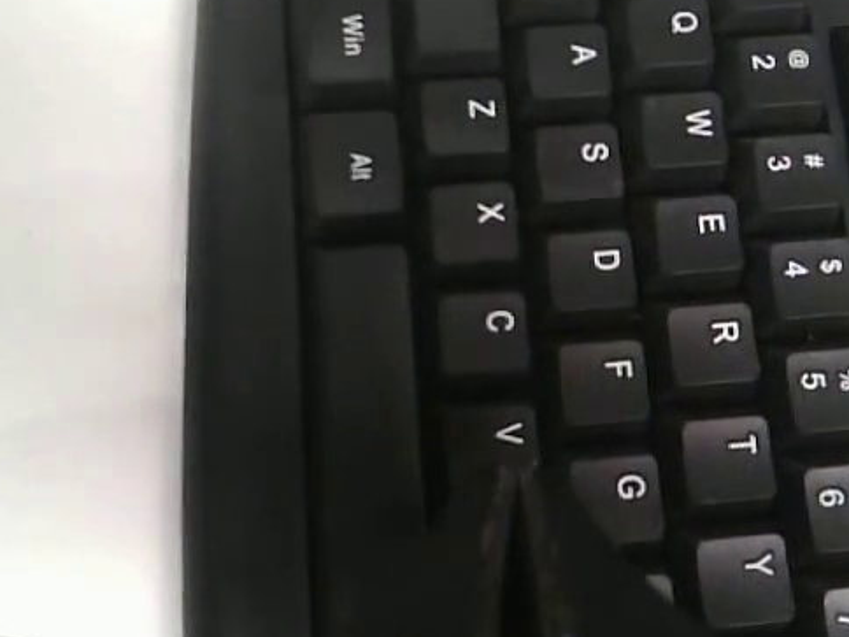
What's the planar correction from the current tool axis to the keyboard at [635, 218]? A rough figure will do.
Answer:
Right: 2 cm / up: 4 cm.
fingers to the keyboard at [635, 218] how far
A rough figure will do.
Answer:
Around 6 cm.
